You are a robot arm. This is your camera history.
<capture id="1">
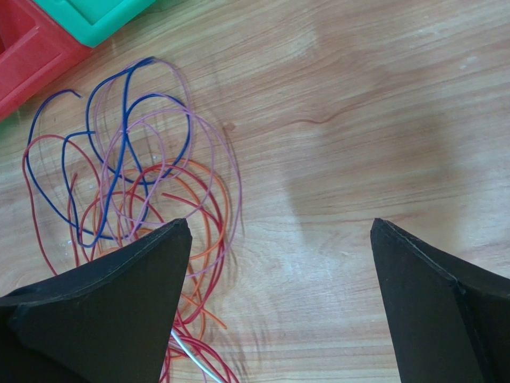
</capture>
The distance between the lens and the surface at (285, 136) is 20 cm.
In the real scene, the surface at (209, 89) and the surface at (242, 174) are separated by 6 cm, point to point.
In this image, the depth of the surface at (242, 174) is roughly 22 cm.
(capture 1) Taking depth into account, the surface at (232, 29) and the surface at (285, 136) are 7 cm apart.
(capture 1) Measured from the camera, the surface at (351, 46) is 18 cm away.
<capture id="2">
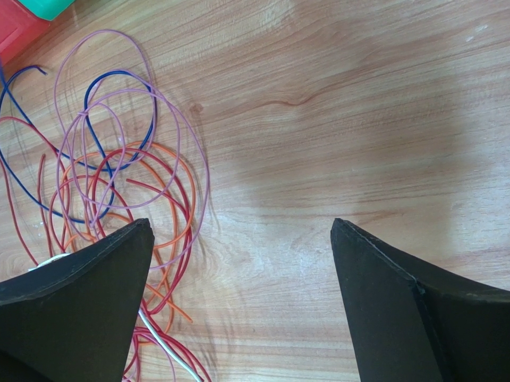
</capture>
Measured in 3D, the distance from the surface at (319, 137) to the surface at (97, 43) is 16 cm.
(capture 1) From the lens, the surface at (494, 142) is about 15 cm away.
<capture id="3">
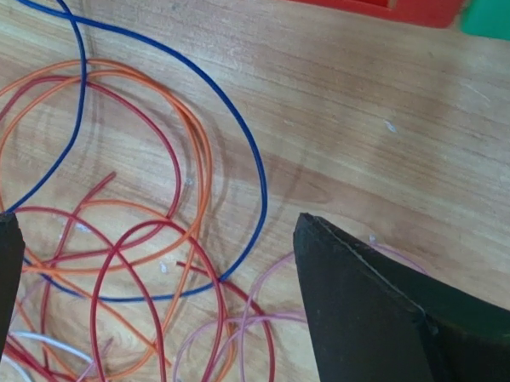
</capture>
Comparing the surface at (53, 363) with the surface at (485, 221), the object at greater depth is the surface at (53, 363).
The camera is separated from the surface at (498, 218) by 19 cm.
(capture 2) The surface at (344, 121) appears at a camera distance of 16 cm.
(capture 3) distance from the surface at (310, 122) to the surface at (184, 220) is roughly 6 cm
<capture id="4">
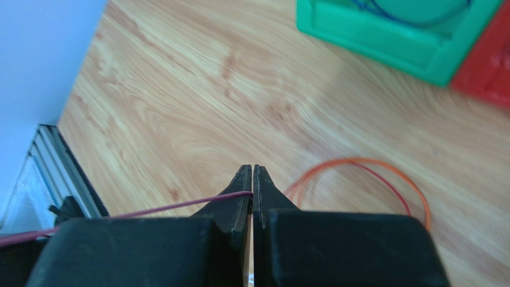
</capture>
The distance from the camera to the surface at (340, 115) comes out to 22 cm.
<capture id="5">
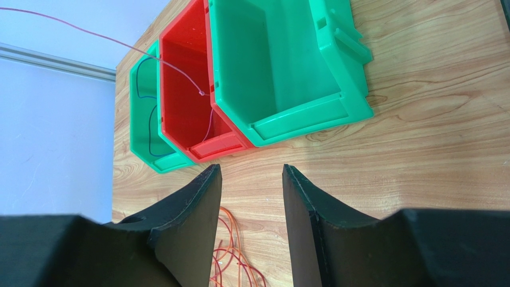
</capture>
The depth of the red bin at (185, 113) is 35 cm.
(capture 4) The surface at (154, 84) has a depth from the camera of 36 cm.
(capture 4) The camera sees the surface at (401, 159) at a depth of 20 cm.
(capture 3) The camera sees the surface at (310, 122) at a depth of 19 cm.
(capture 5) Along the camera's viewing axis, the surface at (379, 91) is 21 cm out.
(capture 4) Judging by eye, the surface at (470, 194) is 17 cm from the camera.
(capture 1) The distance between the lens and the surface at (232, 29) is 21 cm.
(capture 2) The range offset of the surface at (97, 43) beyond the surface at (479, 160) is 7 cm.
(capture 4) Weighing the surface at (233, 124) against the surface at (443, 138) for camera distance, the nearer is the surface at (443, 138).
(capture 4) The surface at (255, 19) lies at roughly 28 cm from the camera.
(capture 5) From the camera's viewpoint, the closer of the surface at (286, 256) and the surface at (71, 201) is the surface at (286, 256).
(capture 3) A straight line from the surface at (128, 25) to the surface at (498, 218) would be 14 cm long.
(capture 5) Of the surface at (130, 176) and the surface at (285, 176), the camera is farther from the surface at (130, 176).
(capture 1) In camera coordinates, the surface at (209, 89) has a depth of 22 cm.
